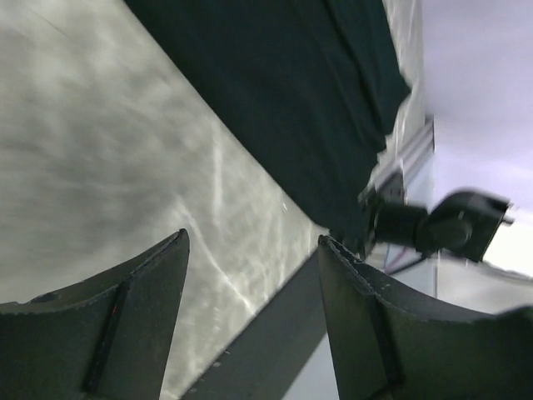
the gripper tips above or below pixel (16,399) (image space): Above
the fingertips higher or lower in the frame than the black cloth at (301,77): Lower
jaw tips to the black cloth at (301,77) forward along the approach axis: 19.5 centimetres
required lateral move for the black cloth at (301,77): Right
